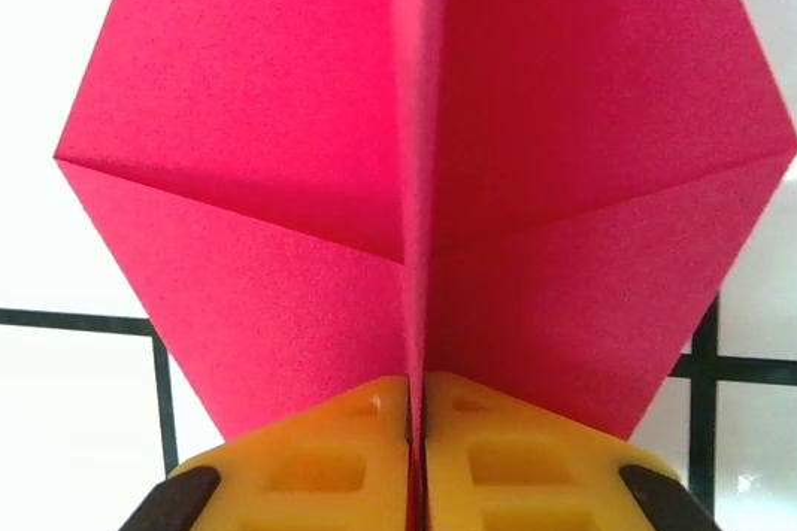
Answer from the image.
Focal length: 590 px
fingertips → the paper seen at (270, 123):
4.9 centimetres
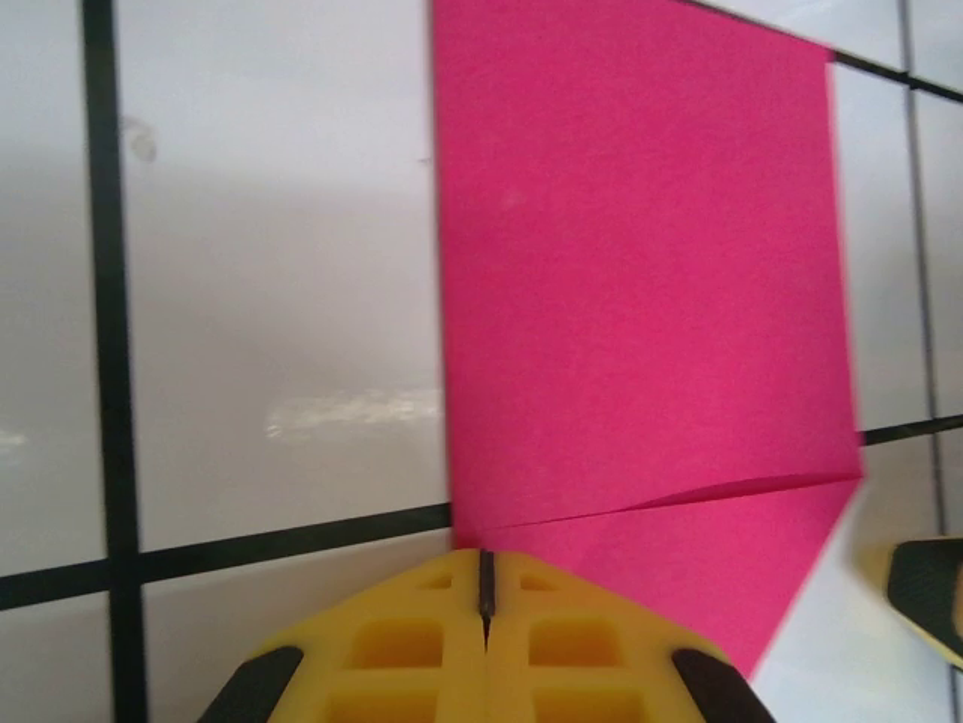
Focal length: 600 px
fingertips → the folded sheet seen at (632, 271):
6.4 centimetres
